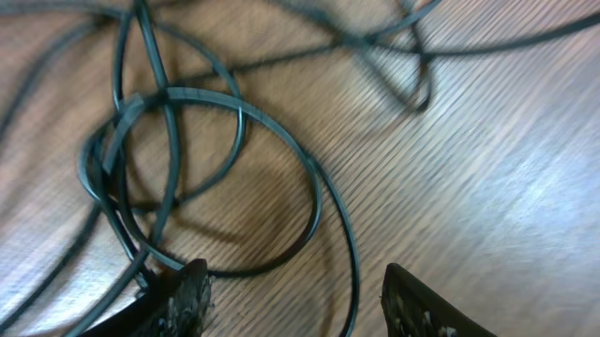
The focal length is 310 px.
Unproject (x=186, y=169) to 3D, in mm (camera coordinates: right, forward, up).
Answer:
(-45, 120, 0)

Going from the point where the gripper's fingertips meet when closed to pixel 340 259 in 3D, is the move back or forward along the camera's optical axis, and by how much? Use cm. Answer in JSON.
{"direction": "forward", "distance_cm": 3.2}

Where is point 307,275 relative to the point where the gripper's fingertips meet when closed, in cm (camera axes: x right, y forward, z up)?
(0.4, 2.9, -1.0)

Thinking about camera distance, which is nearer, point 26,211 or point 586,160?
point 26,211

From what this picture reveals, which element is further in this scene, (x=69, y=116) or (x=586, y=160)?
(x=586, y=160)

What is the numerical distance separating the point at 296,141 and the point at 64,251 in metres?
0.096

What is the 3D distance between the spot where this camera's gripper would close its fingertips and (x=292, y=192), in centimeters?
3.9

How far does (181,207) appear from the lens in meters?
0.118

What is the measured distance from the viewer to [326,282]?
12.5cm

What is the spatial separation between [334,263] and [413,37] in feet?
0.359

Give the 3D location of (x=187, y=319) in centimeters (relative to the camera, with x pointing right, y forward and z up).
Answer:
(-3.0, 7.9, -4.0)

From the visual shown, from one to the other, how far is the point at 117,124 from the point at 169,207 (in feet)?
0.125

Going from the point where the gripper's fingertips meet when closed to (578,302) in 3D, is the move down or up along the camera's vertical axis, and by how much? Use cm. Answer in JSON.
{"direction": "down", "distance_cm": 3.0}

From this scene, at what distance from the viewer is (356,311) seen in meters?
0.125

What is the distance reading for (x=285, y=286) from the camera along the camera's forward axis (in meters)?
0.122

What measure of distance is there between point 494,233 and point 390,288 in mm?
82

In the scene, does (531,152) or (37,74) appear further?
(531,152)

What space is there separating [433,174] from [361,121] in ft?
0.135

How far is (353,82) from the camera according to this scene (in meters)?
0.135

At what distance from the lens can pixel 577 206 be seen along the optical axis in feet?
0.486

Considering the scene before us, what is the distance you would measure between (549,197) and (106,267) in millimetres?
198

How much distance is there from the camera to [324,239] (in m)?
0.127

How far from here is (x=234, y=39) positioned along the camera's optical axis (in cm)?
12.8

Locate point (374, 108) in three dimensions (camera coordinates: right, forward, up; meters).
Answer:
(0.033, 0.135, 0.027)

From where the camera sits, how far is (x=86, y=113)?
4.56 inches
